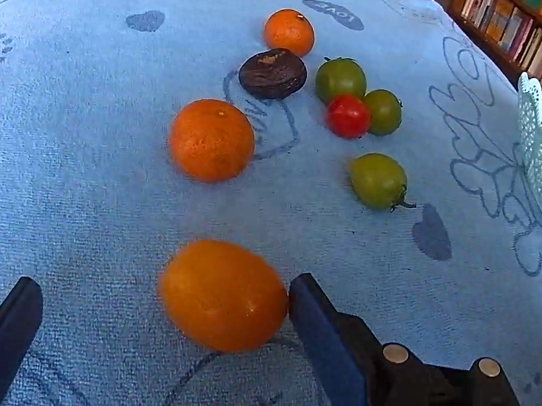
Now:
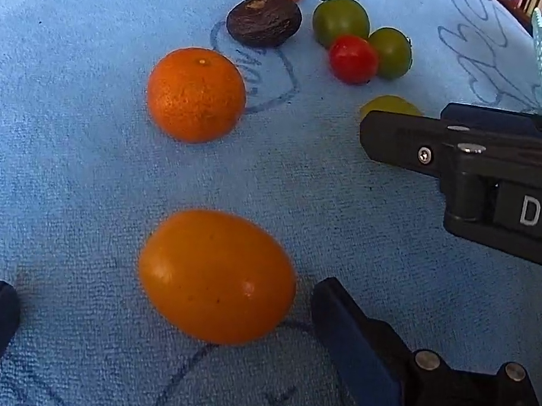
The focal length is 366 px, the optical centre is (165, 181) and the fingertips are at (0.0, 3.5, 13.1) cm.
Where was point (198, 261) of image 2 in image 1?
[210, 282]
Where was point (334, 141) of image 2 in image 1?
[326, 189]
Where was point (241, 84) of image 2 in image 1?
[251, 134]
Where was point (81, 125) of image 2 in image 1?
[106, 156]
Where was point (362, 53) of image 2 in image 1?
[357, 112]
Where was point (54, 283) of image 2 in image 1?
[81, 293]
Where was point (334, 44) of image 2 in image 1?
[332, 102]
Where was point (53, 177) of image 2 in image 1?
[81, 200]
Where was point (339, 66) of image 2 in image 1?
[335, 122]
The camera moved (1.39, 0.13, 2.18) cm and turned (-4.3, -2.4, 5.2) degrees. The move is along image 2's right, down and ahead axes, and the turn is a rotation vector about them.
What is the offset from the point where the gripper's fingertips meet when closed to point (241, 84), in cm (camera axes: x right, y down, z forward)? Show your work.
In image 1: (251, 134)
Lens distortion: small
Corrected for the turn = (251, 134) rotated by (4.3, 2.4, -5.2) degrees = (263, 97)
Parallax in x = 263 − 241 = 22 px
Pixels from centre = 263 − 165 = 98 px
Depth = (focal length × move right − pixels from centre × move ahead) ÷ parallax = (366 × 1.39 − 98 × 2.18) ÷ 22 = (508.74 − 213.64) ÷ 22 = 295.1 ÷ 22 = 13.4 cm
Right of the camera ≈ 2.9 cm
Down from the camera ≈ -3.7 cm
Offset = (right, down, depth) − fingertips = (2.9, -3.7, 13.4) − (0.0, 3.5, 13.1) = (2.9, -7.2, 0.3) cm
Between the fingers? no
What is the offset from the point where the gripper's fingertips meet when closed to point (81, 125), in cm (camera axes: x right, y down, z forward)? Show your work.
In image 1: (106, 156)
Lens distortion: small
Corrected for the turn = (106, 156) rotated by (4.3, 2.4, -5.2) degrees = (118, 133)
Parallax in x = 118 − 81 = 37 px
Pixels from centre = 118 − 165 = -47 px
Depth = (focal length × move right − pixels from centre × move ahead) ÷ parallax = (366 × 1.39 − (-47) × 2.18) ÷ 37 = (508.74 − (-102.46)) ÷ 37 = 611.2 ÷ 37 = 16.5 cm
Right of the camera = (x − centre x) × depth ÷ focal length = (81 − 165) × 16.5 ÷ 366 = -3.8 cm
Down from the camera = (y − centre y) × depth ÷ focal length = (125 − 181) × 16.5 ÷ 366 = -2.5 cm
Offset = (right, down, depth) − fingertips = (-3.8, -2.5, 16.5) − (0.0, 3.5, 13.1) = (-3.8, -6.0, 3.4) cm
Between the fingers? no
